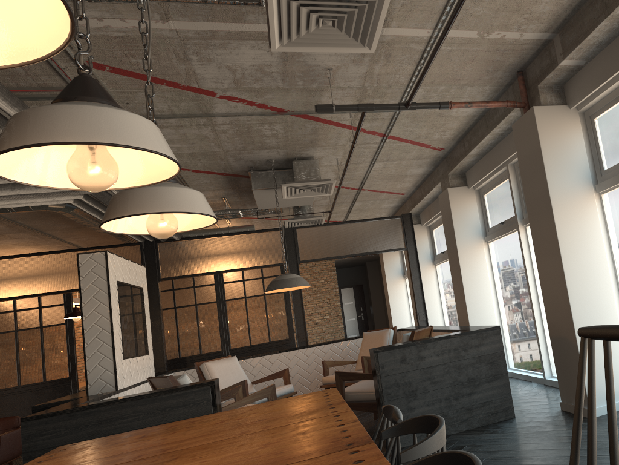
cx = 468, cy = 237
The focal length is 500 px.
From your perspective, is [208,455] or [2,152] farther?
[208,455]

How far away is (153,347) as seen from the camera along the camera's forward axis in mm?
7279

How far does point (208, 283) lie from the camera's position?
28.2 ft

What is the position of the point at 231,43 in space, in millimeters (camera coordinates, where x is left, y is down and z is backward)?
(1634, -1333, -3455)

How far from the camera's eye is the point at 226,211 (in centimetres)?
721

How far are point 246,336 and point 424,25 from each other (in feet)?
22.7

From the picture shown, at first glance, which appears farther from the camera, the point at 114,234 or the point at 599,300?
the point at 114,234

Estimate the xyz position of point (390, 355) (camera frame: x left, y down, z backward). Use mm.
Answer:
(656, 995, -4242)

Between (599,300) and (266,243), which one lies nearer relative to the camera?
(599,300)

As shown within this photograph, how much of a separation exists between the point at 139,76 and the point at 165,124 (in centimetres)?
93

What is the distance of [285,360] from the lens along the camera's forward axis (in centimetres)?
713

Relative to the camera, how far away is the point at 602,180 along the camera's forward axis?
4469 millimetres

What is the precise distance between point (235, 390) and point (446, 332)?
2.18m

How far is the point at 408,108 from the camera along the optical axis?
4.18m

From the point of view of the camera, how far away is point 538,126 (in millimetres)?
4386

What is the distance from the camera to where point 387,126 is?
5.49 m

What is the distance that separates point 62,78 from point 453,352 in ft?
11.7

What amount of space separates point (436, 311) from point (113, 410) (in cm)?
628

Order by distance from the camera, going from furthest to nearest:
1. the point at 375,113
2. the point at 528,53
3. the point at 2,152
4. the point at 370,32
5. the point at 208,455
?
the point at 375,113 > the point at 528,53 > the point at 370,32 > the point at 208,455 > the point at 2,152

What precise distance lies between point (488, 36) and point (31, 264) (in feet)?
23.6

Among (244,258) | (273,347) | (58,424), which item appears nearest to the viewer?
(58,424)

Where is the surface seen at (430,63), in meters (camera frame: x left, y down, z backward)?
(0.27, -1.20, -3.48)

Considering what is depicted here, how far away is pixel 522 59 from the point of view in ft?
14.5
